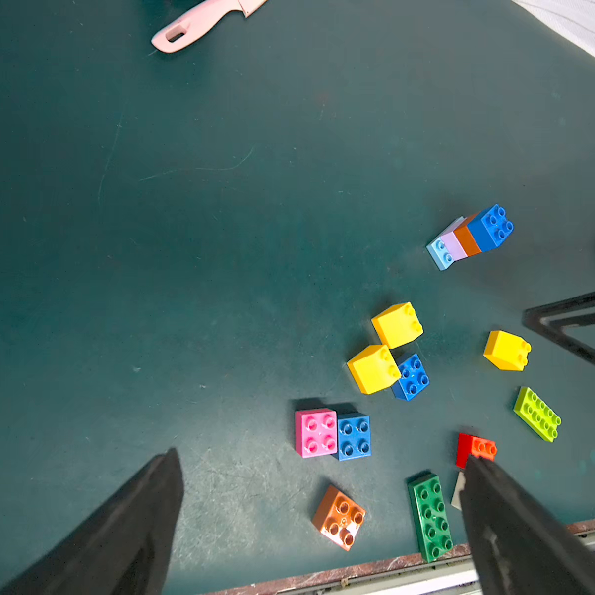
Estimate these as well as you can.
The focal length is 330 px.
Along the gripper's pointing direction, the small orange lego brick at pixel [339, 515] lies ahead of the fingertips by 104 mm.
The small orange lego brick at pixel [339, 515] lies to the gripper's right.
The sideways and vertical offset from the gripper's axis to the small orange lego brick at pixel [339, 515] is 14 mm right and 190 mm down.
